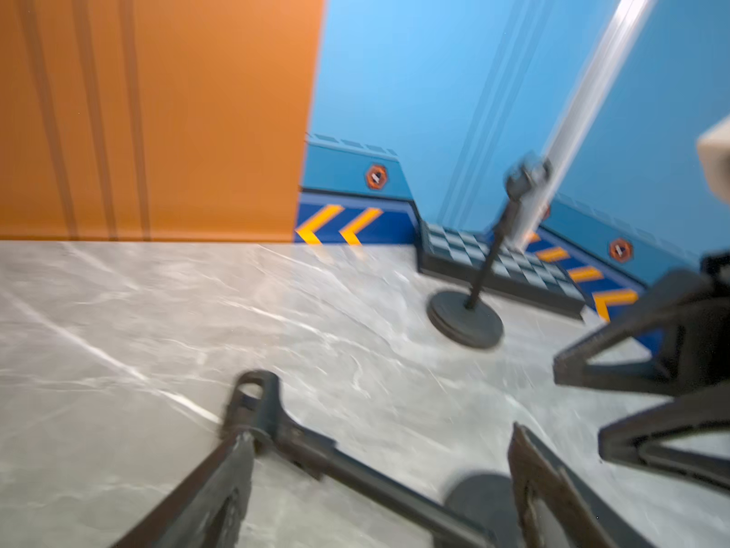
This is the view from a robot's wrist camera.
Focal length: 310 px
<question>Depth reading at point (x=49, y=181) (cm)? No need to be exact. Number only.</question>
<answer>37</answer>
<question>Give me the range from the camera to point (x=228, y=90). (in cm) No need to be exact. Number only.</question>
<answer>39</answer>
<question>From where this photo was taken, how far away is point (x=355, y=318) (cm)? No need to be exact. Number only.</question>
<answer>39</answer>
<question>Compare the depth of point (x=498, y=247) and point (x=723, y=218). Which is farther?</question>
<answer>point (x=723, y=218)</answer>
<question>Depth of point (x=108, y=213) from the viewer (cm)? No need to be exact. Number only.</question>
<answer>41</answer>
